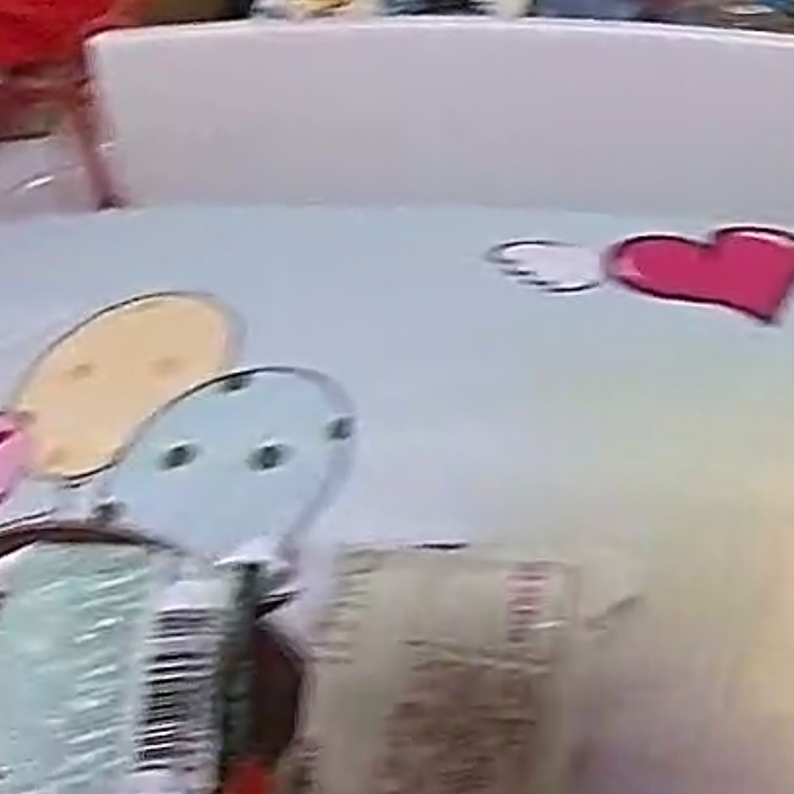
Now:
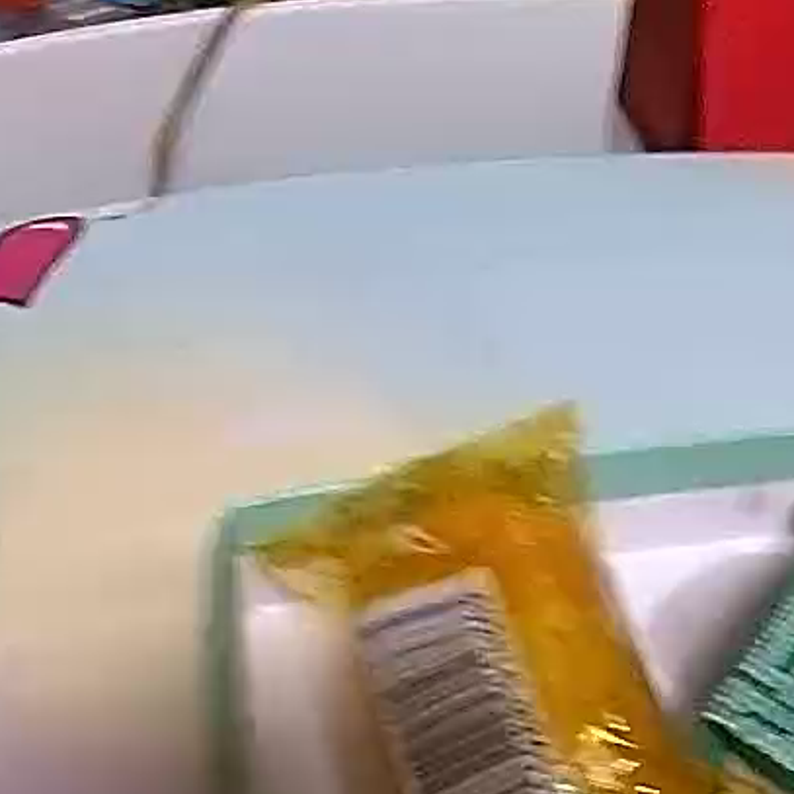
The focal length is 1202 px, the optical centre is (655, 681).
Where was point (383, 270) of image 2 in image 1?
out of view
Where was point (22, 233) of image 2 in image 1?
[741, 238]
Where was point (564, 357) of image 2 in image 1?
out of view
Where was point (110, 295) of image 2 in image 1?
out of view
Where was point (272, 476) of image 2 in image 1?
out of view
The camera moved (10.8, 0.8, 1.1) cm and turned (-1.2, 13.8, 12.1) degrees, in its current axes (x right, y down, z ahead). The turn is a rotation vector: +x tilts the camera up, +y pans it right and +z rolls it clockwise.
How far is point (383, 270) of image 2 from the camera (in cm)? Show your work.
Same point in image 1: out of view, so can't triangulate
Depth by eye ≈ 31.4 cm
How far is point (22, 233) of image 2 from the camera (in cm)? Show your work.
Same point in image 1: (741, 238)
Lens distortion: too large to triangulate
Depth by eye ≈ 30.7 cm
